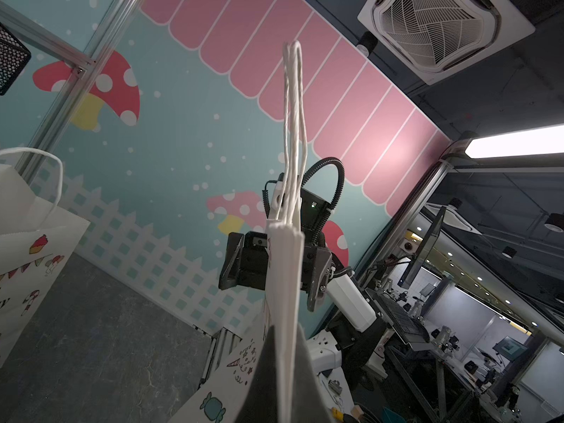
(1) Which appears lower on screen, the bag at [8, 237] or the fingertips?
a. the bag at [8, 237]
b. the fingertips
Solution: b
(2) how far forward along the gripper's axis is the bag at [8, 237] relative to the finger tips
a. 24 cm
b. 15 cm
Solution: b
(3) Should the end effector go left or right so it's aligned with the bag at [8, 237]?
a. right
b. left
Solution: b
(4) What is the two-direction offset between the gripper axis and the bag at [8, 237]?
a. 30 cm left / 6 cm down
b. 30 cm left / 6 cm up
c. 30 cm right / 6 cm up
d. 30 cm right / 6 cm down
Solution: a
